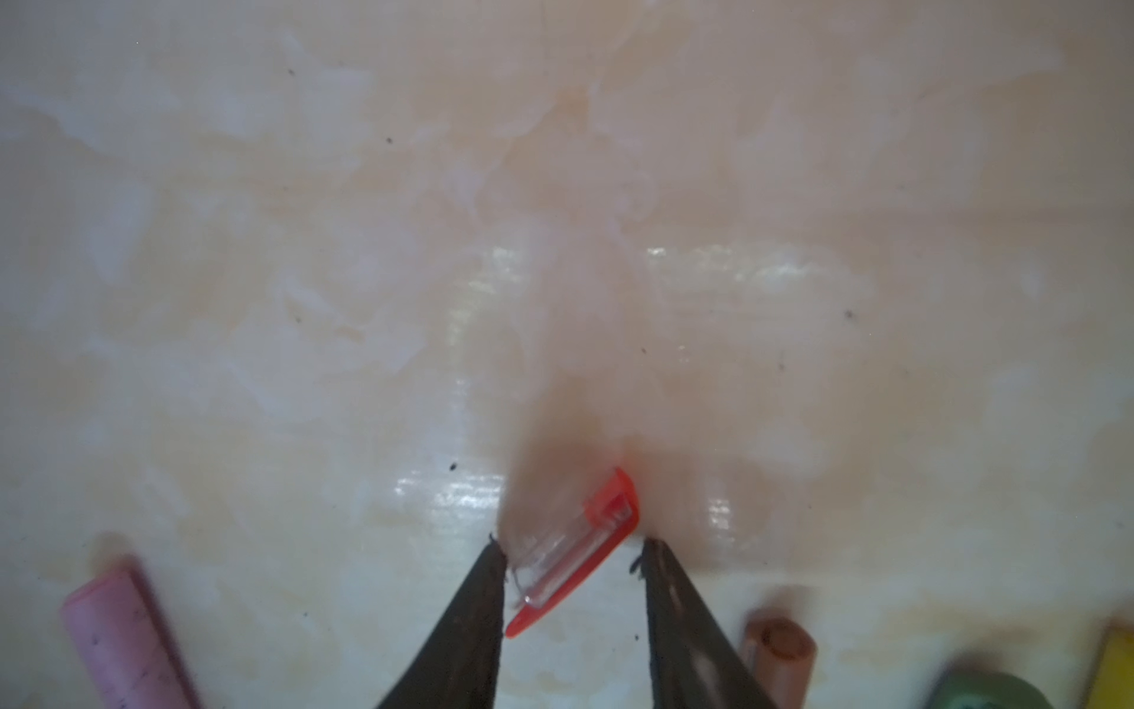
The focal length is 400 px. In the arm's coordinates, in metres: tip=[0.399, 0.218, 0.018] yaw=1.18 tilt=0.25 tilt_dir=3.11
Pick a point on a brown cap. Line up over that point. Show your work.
Brown cap: pixel (777, 648)
Going straight down, the gripper lands at: (569, 553)
Offset right in the image ≈ 0.049 m
Offset up in the image ≈ -0.016 m
Image right, in the arm's axes = (cos(yaw), sin(yaw)) = (cos(1.18), sin(1.18)) = (0.381, 0.925)
Image up, in the arm's axes = (-sin(yaw), cos(yaw)) = (-0.925, 0.381)
Move = offset right * image right + offset up * image up = 0.049 * (0.381, 0.925) + (-0.016) * (-0.925, 0.381) = (0.033, 0.039) m
New position = tip + move = (0.399, 0.218) + (0.033, 0.039) = (0.432, 0.257) m
Distance to move = sqrt(0.033^2 + 0.039^2) = 0.051 m
Lined up before the move (within 0.02 m)? 0.051 >= 0.02, so no
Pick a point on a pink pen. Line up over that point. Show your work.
Pink pen: pixel (108, 614)
Going straight down, the gripper lands at: (569, 553)
Offset right in the image ≈ -0.118 m
Offset up in the image ≈ -0.018 m
Image right, in the arm's axes = (cos(yaw), sin(yaw)) = (cos(1.18), sin(1.18)) = (0.381, 0.925)
Image up, in the arm's axes = (-sin(yaw), cos(yaw)) = (-0.925, 0.381)
Move = offset right * image right + offset up * image up = -0.118 * (0.381, 0.925) + (-0.018) * (-0.925, 0.381) = (-0.028, -0.116) m
New position = tip + move = (0.399, 0.218) + (-0.028, -0.116) = (0.371, 0.102) m
Distance to move = sqrt((-0.028)^2 + (-0.116)^2) = 0.119 m
Lined up before the move (within 0.02 m)? 0.119 >= 0.02, so no
